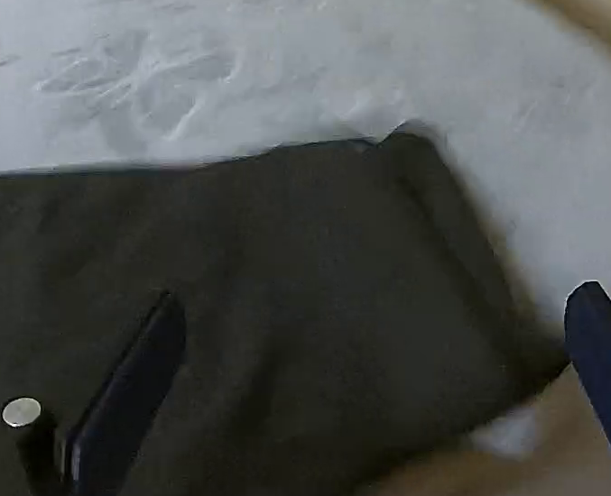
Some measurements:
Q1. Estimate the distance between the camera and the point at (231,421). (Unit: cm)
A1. 22.3

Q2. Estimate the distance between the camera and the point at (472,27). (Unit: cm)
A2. 47.7

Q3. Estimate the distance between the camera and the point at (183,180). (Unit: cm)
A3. 30.3

